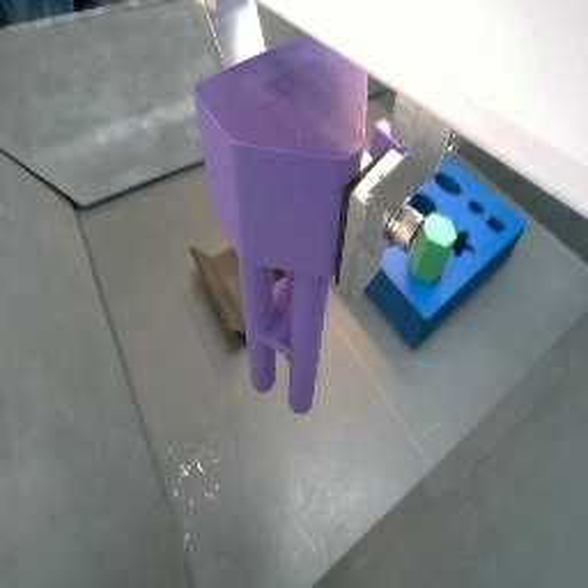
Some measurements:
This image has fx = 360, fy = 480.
### What's the straight distance from the point at <290, 304> over to the point at <132, 462>, in centimeters? Tell me briefly.
It comes to 24.3 centimetres.

### distance from camera to the point at <290, 304>, in centimeters? Tell me briefly.
I'd say 19.2 centimetres.

### Tell me the distance between the point at <129, 269> and the point at <198, 288>. Answer in centimeters. Tell me briefly.
About 10.1 centimetres, straight-line.

